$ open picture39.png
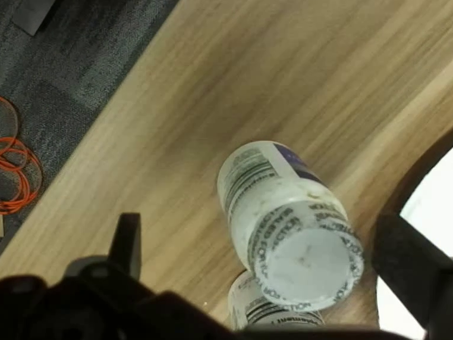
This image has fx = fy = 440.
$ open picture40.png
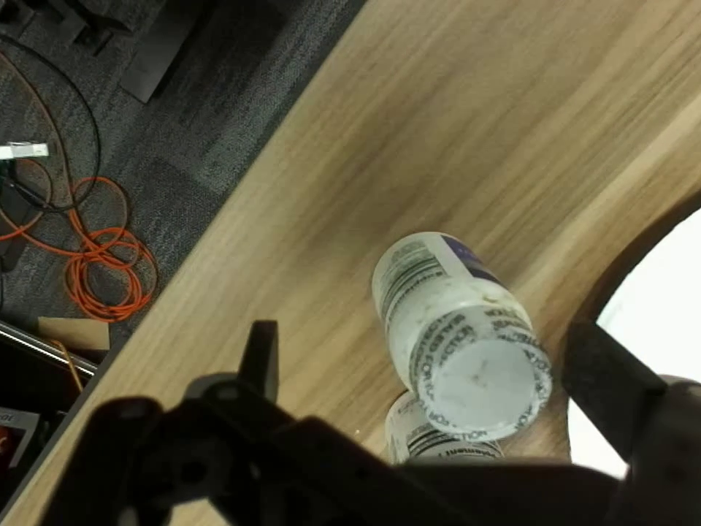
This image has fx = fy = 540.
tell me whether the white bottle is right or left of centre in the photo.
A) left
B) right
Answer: B
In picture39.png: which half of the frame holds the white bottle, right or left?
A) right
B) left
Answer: A
